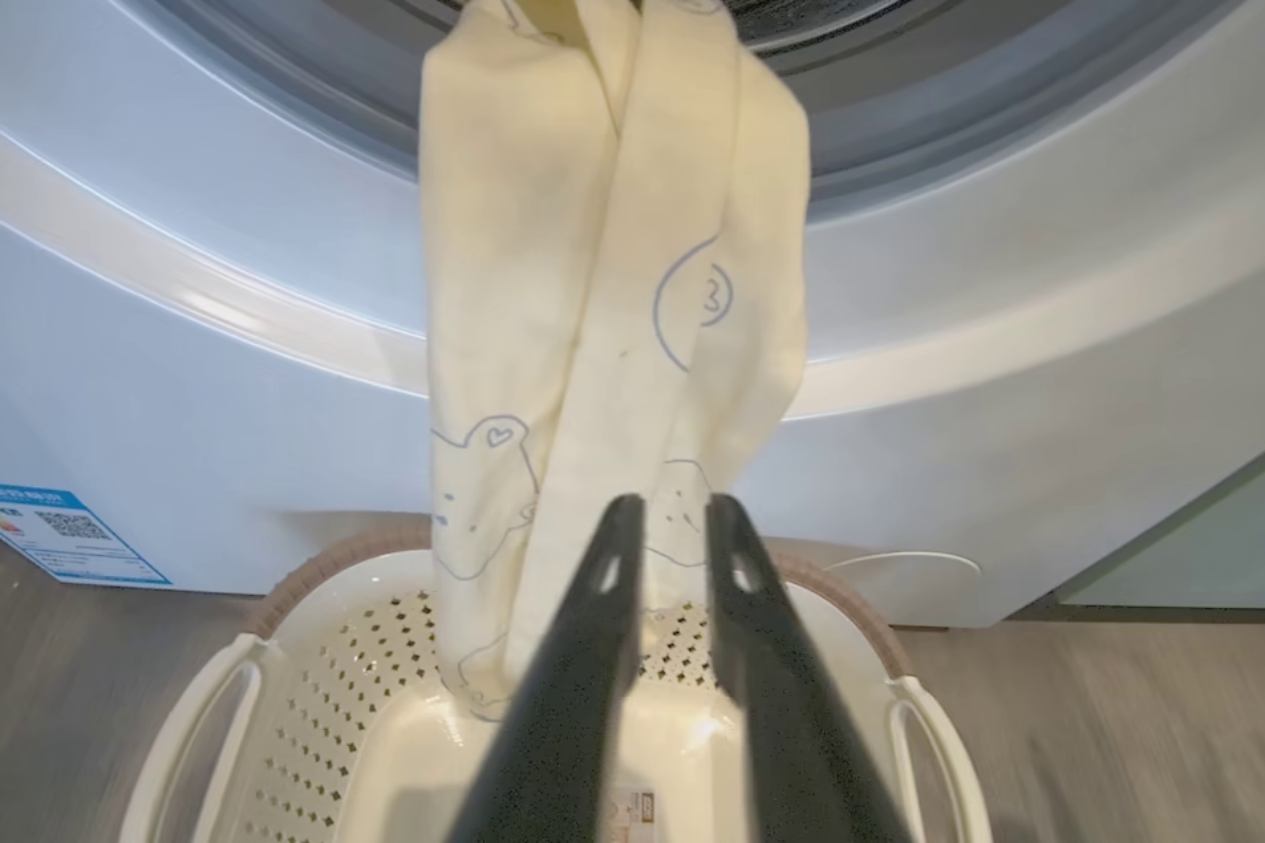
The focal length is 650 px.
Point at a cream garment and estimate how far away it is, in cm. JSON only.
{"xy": [612, 130], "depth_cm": 16.2}
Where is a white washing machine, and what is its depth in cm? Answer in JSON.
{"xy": [1174, 154], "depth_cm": 17.5}
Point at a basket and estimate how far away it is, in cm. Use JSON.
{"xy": [353, 748], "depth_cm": 35.4}
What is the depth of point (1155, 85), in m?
0.16
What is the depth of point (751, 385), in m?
0.20
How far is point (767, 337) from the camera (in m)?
0.19
